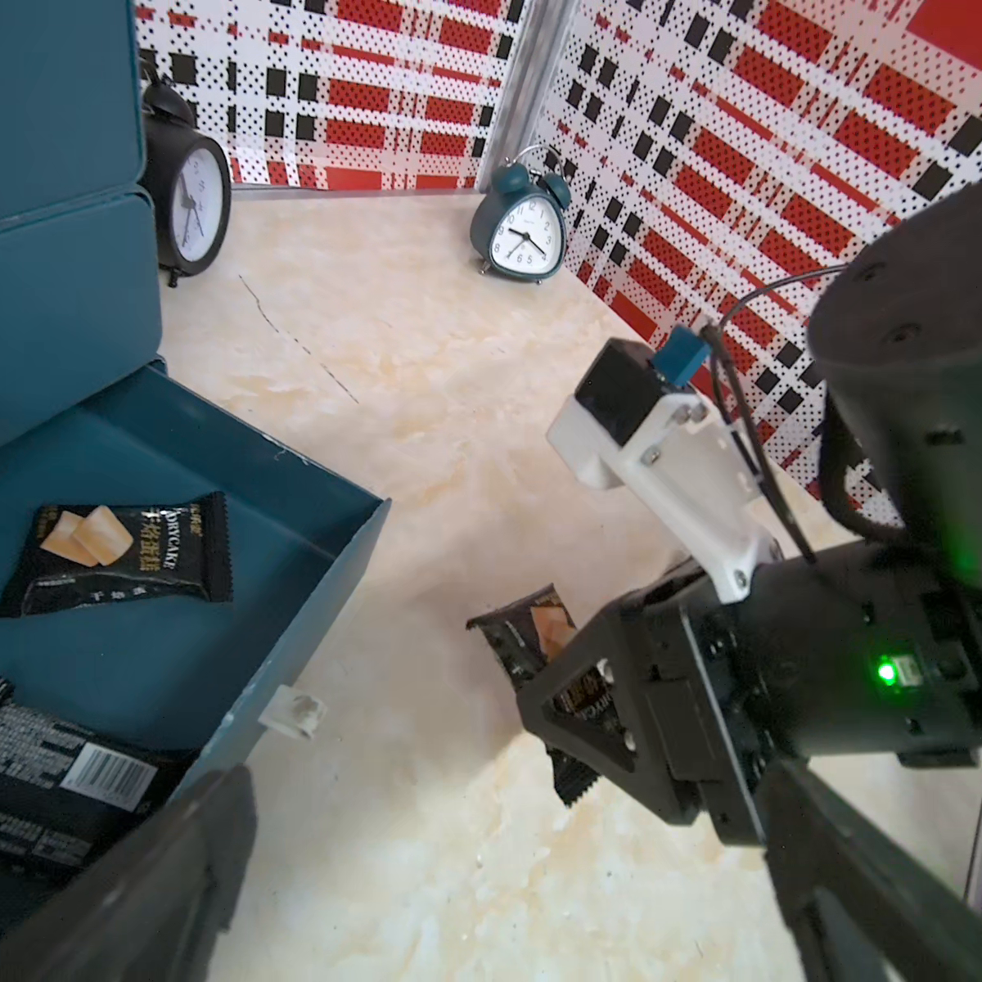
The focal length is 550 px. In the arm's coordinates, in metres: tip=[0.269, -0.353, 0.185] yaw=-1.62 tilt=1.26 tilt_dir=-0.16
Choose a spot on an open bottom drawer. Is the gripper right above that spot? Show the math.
Open bottom drawer: at (305, 613)
Going straight down, the gripper lands at: (347, 943)
Offset right in the image ≈ -0.044 m
Offset up in the image ≈ 0.086 m
Image right, in the arm's axes = (cos(yaw), sin(yaw)) = (cos(-1.62), sin(-1.62)) = (-0.049, -0.999)
Image up, in the arm's axes = (-sin(yaw), cos(yaw)) = (0.999, -0.049)
Move = offset right × image right + offset up × image up = -0.044 × (-0.049, -0.999) + 0.086 × (0.999, -0.049) = (0.088, 0.040) m
Goal = tip + move = (0.269, -0.353) + (0.088, 0.040) = (0.357, -0.313) m
Distance to move = √(0.088² + 0.040²) = 0.097 m
Lined up (within 0.02 m)? 0.097 ≥ 0.02, so no
